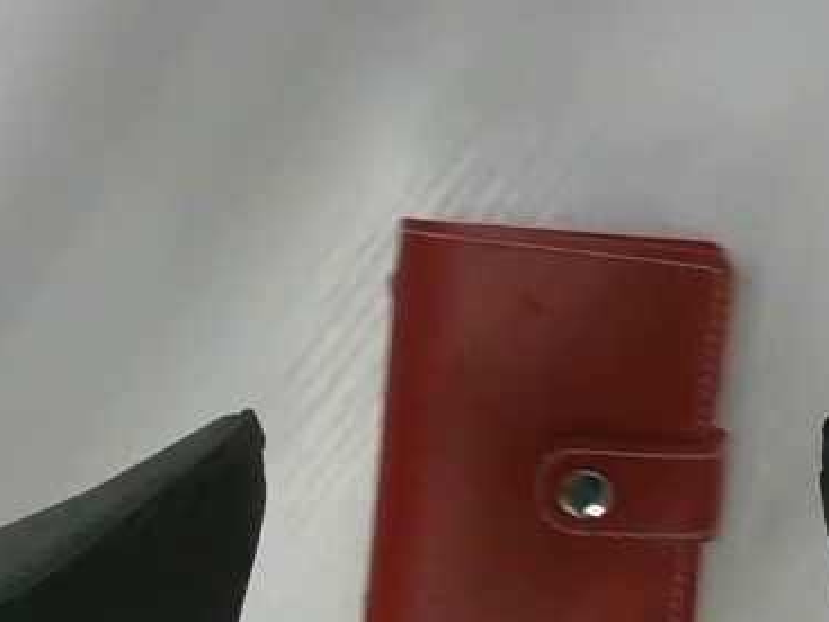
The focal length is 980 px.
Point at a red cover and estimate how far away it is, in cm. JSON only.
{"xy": [557, 348], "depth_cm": 19.9}
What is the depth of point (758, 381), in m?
0.221
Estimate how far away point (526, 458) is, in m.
0.201
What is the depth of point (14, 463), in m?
0.244
